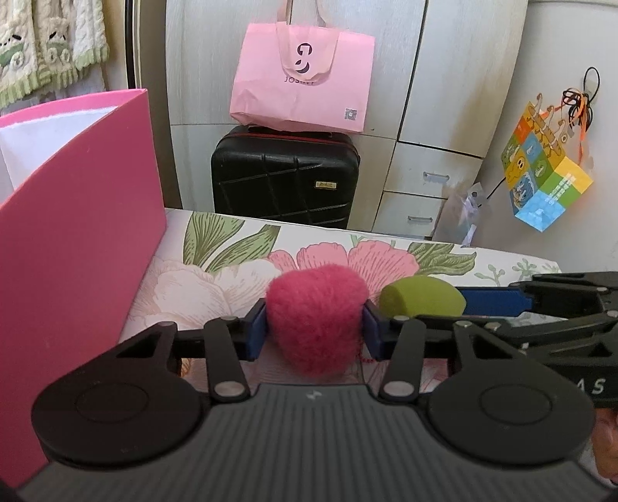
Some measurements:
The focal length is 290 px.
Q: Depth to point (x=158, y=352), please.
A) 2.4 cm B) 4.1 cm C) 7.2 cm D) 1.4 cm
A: C
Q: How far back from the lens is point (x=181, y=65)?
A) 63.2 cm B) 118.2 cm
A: A
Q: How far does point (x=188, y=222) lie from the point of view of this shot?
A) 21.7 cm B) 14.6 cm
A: A
